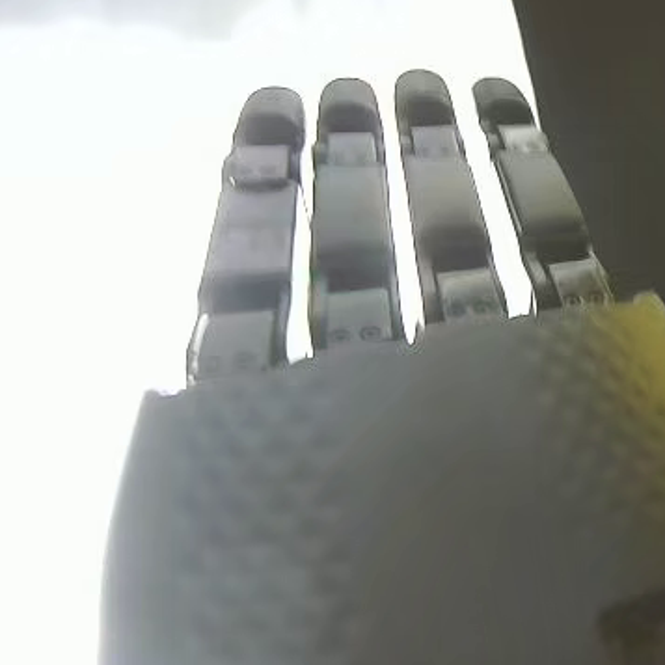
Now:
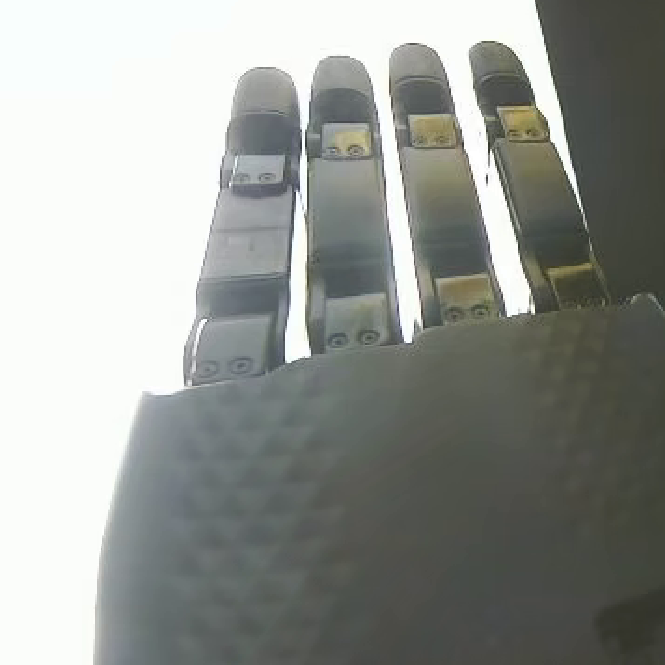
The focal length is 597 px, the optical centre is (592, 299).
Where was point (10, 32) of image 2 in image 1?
out of view
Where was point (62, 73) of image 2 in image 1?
[23, 187]
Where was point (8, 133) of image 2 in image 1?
out of view
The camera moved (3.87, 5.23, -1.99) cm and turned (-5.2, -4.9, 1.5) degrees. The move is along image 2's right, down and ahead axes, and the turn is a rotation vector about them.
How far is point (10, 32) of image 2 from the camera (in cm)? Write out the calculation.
Same point in image 1: out of view, so can't triangulate
Depth by eye ~ 29.3 cm
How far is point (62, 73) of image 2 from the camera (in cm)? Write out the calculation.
Same point in image 1: (23, 187)
Lens distortion: too large to triangulate
Depth by eye ~ 31.3 cm
